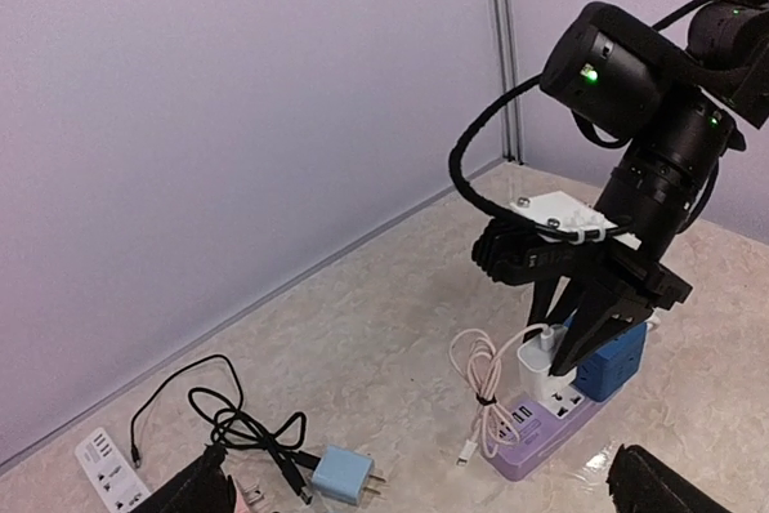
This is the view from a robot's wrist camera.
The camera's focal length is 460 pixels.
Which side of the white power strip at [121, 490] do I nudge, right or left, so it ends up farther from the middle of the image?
right

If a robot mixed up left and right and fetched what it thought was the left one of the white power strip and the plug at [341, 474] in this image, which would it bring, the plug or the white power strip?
the plug

